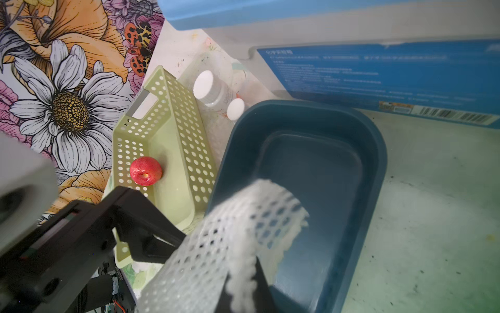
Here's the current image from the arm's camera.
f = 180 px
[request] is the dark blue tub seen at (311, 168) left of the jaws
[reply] No
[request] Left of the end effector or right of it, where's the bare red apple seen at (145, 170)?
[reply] Left
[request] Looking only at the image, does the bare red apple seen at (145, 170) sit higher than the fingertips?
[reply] Yes
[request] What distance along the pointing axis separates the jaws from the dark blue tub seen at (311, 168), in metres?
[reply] 0.141 metres
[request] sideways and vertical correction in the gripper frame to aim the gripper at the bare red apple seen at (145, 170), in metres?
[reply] Left 0.214 metres; down 0.090 metres
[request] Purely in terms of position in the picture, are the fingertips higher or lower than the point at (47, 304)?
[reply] Higher
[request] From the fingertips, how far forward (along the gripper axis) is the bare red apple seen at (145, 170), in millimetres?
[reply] 261 millimetres
